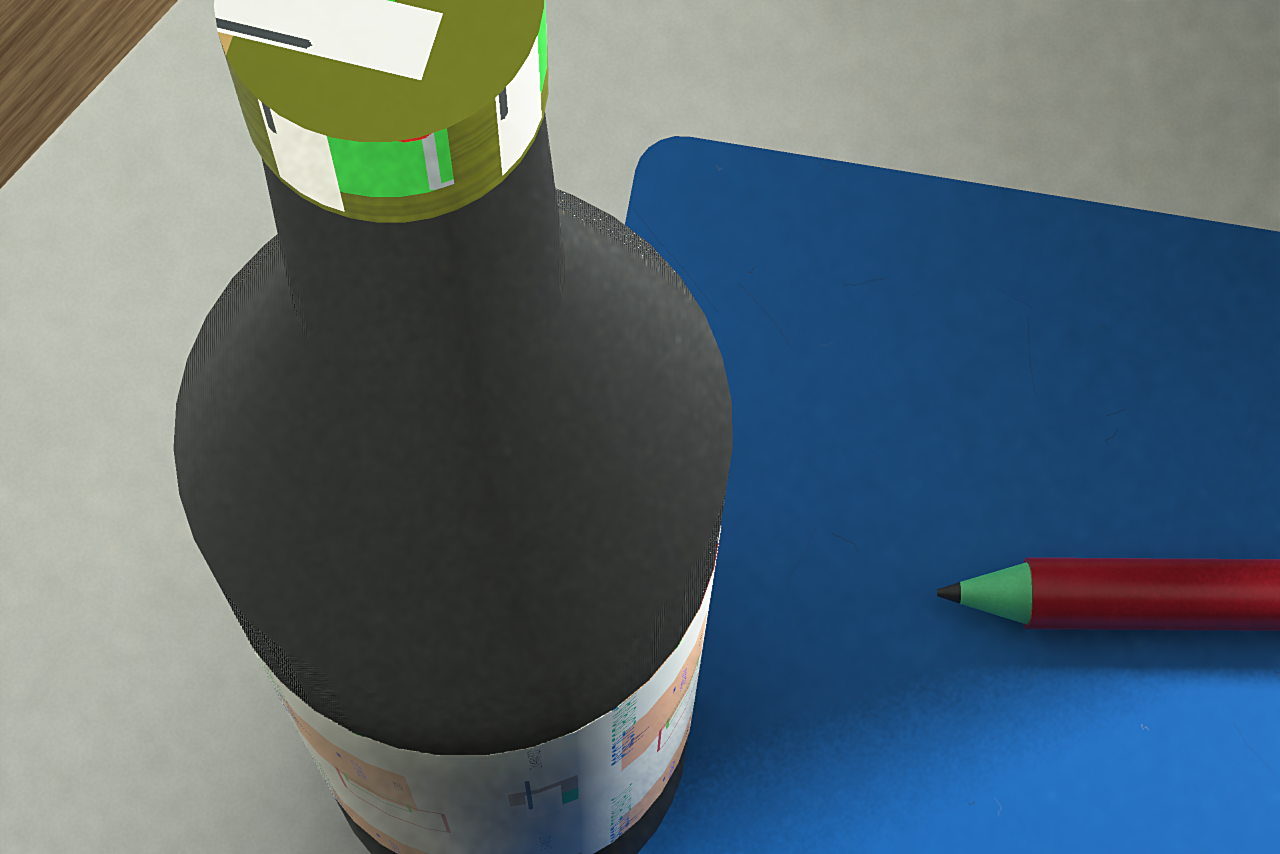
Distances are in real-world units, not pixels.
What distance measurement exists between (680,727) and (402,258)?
20.1 cm

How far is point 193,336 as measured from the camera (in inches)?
20.87

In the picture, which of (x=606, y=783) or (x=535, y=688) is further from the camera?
(x=606, y=783)

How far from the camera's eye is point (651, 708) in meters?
0.371

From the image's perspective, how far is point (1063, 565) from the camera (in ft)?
1.641

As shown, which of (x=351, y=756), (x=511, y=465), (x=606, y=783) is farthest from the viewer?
(x=606, y=783)

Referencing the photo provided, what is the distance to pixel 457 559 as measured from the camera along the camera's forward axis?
29.3cm

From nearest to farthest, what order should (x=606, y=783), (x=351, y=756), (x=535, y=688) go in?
(x=535, y=688), (x=351, y=756), (x=606, y=783)

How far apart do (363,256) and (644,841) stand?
0.890 feet

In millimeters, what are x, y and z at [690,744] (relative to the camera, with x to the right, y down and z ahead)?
(11, 66, 500)

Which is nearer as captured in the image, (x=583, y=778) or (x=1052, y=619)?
(x=583, y=778)

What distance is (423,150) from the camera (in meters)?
0.215

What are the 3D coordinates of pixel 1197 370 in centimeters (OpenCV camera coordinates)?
(12.3, -1.3, 53.0)

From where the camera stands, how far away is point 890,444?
0.523 meters

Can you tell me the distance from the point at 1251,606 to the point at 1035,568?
0.149ft

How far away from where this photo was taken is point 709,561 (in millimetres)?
340

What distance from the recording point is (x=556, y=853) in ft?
1.427

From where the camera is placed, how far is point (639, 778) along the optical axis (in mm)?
416

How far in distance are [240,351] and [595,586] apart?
54 millimetres

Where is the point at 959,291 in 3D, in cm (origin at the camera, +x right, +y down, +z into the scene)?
(7.1, -3.0, 53.6)

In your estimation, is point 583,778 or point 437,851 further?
point 437,851

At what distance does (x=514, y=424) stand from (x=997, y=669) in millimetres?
250

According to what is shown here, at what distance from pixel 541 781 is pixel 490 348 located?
125 millimetres
